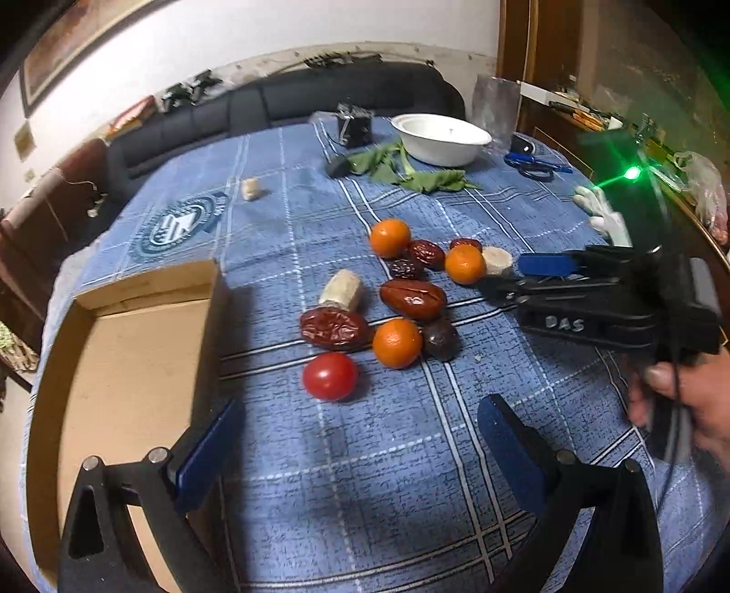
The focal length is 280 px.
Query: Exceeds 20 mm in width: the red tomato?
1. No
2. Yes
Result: 2.
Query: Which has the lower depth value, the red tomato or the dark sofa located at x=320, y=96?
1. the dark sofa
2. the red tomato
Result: 2.
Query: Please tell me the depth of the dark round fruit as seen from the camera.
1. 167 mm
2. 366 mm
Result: 1.
